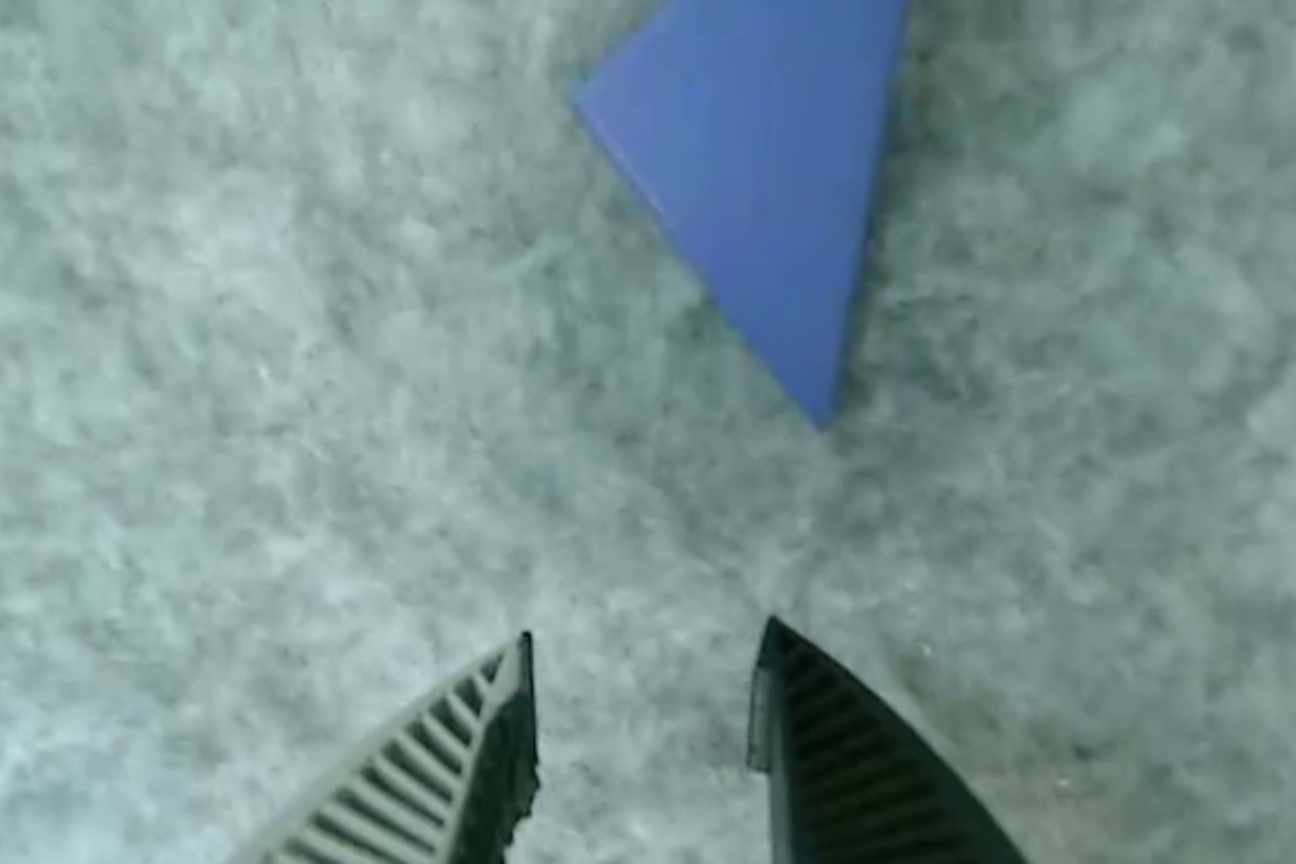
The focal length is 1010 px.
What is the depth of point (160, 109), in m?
0.12
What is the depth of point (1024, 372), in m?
0.13
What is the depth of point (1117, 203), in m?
0.12
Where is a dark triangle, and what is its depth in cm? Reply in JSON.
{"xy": [766, 158], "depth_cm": 11.0}
